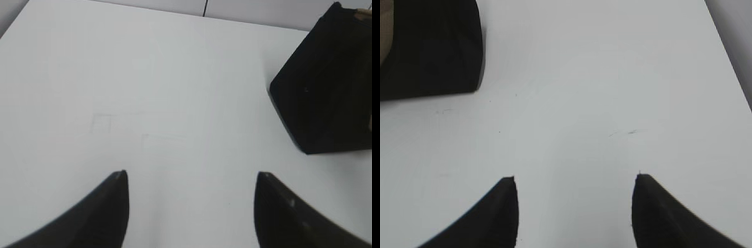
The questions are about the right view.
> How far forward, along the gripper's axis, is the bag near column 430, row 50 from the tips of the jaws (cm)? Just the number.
28.8
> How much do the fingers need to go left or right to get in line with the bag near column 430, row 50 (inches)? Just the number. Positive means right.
-6.8
